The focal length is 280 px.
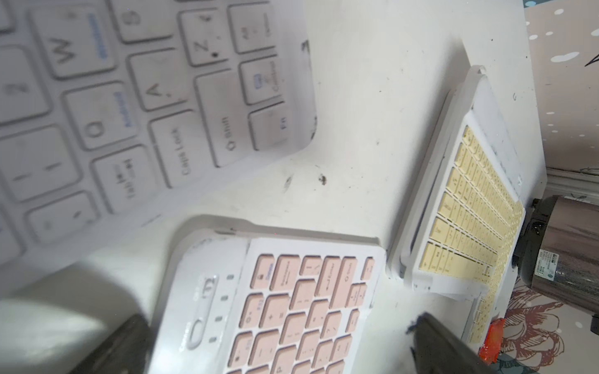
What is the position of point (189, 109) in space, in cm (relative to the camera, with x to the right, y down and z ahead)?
(-3.4, -2.2, 8.1)

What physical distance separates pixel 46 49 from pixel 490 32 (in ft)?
0.946

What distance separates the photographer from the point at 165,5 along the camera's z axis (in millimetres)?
70

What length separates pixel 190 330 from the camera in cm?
9.9

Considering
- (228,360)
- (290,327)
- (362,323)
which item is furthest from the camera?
(362,323)

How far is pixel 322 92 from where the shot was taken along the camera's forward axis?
121mm

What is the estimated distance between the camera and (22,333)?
68 millimetres

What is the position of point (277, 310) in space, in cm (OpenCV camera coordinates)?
(-1.1, 5.2, 13.0)

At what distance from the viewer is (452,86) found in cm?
21.0

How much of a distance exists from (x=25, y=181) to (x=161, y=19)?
0.050m

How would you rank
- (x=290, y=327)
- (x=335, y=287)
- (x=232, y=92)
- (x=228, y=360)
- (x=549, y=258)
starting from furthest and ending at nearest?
(x=549, y=258)
(x=335, y=287)
(x=290, y=327)
(x=228, y=360)
(x=232, y=92)

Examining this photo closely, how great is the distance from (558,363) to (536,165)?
1.463ft

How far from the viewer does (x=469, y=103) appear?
0.192m

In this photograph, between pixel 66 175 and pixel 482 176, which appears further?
pixel 482 176

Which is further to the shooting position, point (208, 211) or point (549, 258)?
point (549, 258)

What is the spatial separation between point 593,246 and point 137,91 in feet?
2.310

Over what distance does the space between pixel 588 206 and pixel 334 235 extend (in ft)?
2.085

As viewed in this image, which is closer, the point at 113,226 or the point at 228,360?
the point at 113,226

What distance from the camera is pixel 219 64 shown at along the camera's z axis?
0.085 meters

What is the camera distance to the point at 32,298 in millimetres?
67

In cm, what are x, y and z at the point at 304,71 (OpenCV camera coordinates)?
(0.2, -4.4, 11.0)

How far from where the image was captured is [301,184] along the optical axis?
12.6 centimetres
